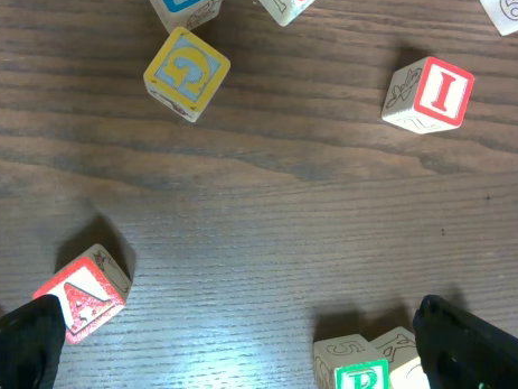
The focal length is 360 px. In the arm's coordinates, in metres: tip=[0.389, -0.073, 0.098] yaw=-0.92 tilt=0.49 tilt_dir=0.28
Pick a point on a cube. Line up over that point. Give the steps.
Cube: pixel (91, 286)
Spot straight below the gripper: (198, 248)
Offset right in the image ≈ -0.050 m
Offset up in the image ≈ -0.011 m
Image right, in the arm's axes = (cos(yaw), sin(yaw)) = (cos(-0.92), sin(-0.92)) = (0.606, -0.796)
Image up, in the arm's axes = (-sin(yaw), cos(yaw)) = (0.796, 0.606)
Move = offset right × image right + offset up × image up = -0.050 × (0.606, -0.796) + (-0.011) × (0.796, 0.606) = (-0.039, 0.033) m
Goal = tip + move = (0.389, -0.073) + (-0.039, 0.033) = (0.350, -0.040) m
Distance to move = √((-0.039)² + 0.033²) = 0.051 m
Lined up before moving (within 0.02 m)? 0.051 ≥ 0.02, so no
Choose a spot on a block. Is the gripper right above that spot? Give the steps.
Block: pixel (431, 85)
Spot straight below the gripper: (198, 248)
Offset right in the image ≈ 0.116 m
Offset up in the image ≈ 0.089 m
Image right, in the arm's axes = (cos(yaw), sin(yaw)) = (cos(-0.92), sin(-0.92)) = (0.606, -0.796)
Image up, in the arm's axes = (-sin(yaw), cos(yaw)) = (0.796, 0.606)
Move = offset right × image right + offset up × image up = 0.116 × (0.606, -0.796) + 0.089 × (0.796, 0.606) = (0.141, -0.038) m
Goal = tip + move = (0.389, -0.073) + (0.141, -0.038) = (0.530, -0.111) m
Distance to move = √(0.141² + (-0.038)²) = 0.146 m
Lined up (within 0.02 m)? 0.146 ≥ 0.02, so no
